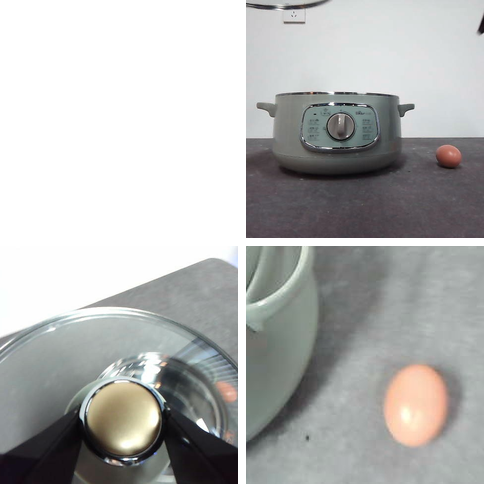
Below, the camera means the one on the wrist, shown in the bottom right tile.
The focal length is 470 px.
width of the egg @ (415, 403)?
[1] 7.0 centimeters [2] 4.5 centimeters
2
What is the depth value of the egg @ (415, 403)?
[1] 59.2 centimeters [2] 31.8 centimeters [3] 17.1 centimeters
2
